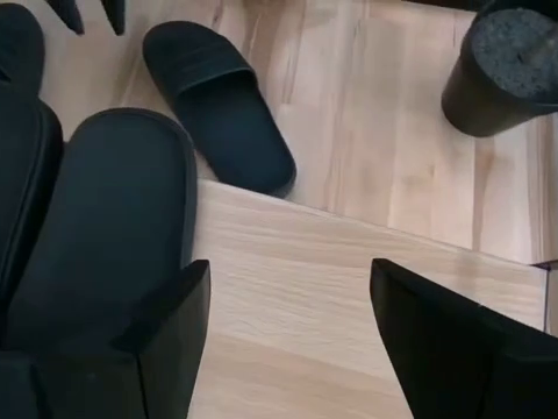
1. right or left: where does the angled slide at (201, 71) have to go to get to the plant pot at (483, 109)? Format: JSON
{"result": "right"}
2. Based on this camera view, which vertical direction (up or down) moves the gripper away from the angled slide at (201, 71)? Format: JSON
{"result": "down"}
